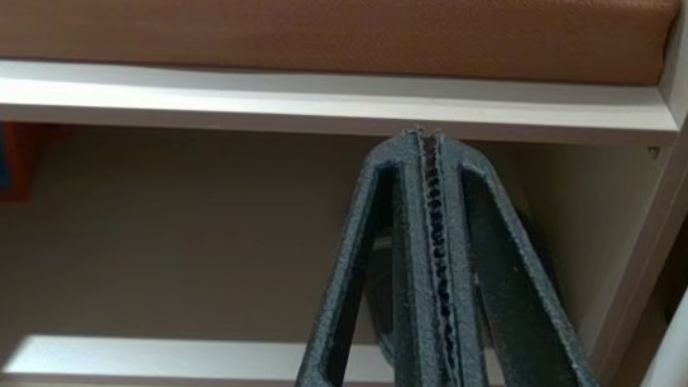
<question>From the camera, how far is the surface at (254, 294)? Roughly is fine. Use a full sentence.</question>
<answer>The camera is separated from the surface at (254, 294) by 96 cm.</answer>
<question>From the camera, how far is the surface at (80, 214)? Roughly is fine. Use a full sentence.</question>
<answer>The camera is separated from the surface at (80, 214) by 103 cm.</answer>
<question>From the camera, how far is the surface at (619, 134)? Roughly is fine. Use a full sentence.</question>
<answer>The camera is separated from the surface at (619, 134) by 65 cm.</answer>
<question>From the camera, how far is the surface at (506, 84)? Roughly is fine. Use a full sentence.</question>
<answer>The camera is separated from the surface at (506, 84) by 68 cm.</answer>
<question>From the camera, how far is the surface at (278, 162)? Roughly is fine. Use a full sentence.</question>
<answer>The camera is separated from the surface at (278, 162) by 112 cm.</answer>
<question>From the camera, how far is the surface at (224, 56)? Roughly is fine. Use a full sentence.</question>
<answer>The camera is separated from the surface at (224, 56) by 66 cm.</answer>
